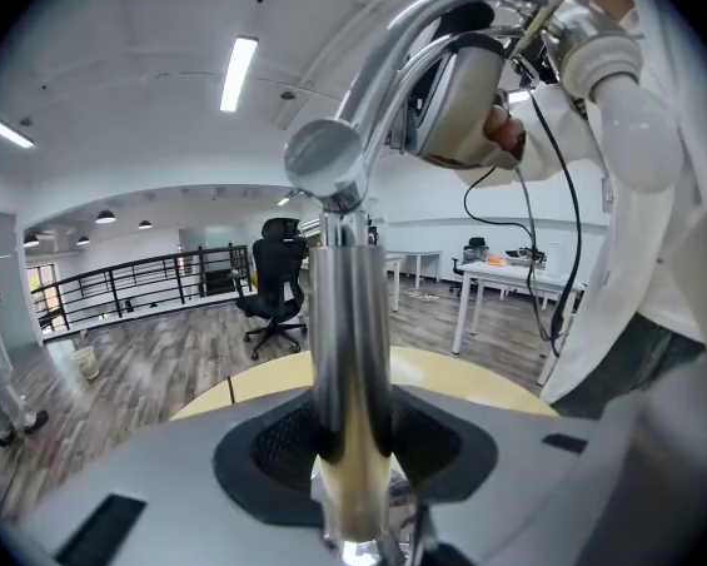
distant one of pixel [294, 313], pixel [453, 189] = Pixel [453, 189].
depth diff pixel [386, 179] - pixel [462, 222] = 1.1 meters.
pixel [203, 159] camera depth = 2.4 meters.
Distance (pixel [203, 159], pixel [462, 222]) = 4.9 meters.
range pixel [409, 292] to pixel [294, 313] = 2.4 meters.
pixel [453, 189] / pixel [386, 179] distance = 1.9 meters.
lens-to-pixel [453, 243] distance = 3.8 meters.
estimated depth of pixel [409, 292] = 3.5 meters.
